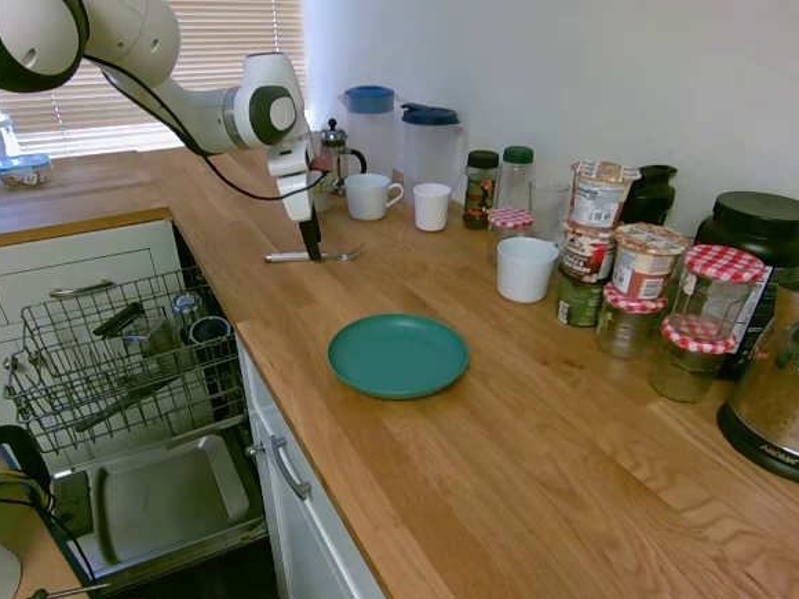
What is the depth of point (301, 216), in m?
0.897
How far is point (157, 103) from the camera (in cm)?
74.4
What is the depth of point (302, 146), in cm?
88.9
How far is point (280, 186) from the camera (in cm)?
87.5
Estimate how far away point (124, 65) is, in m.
0.591
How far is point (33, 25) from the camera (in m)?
0.426
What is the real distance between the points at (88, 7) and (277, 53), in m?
0.353
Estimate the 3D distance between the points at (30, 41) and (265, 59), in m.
0.442
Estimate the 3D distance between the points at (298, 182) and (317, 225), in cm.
18.4
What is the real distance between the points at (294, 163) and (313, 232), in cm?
13.6
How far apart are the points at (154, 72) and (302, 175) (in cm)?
29.4
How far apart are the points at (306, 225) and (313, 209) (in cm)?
10.1
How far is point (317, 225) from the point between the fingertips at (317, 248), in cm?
5.1
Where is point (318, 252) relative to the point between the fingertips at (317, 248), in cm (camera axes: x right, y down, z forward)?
0.8, 1.5, -4.9
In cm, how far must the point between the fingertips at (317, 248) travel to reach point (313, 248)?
5.6
